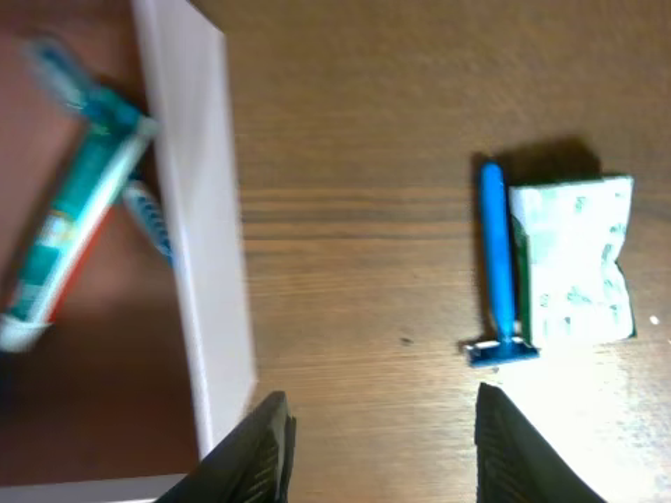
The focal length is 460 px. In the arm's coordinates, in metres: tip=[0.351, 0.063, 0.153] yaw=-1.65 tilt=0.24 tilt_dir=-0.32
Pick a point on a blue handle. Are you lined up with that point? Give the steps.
Blue handle: at (495, 208)
Spot straight below the gripper: (350, 256)
Error right in the image ≈ 0.076 m
Error up in the image ≈ 0.028 m
Image right, in the arm's axes = (cos(yaw), sin(yaw)) = (cos(-1.65), sin(-1.65)) = (-0.079, -0.997)
Image up, in the arm's axes = (-sin(yaw), cos(yaw)) = (0.997, -0.079)
Move = error right × image right + error up × image up = 0.076 × (-0.079, -0.997) + 0.028 × (0.997, -0.079) = (0.022, -0.078) m
Goal = tip + move = (0.351, 0.063) + (0.022, -0.078) = (0.373, -0.015) m
Distance to move = √(0.022² + (-0.078)²) = 0.081 m
Lined up (within 0.02 m)? 0.081 ≥ 0.02, so no
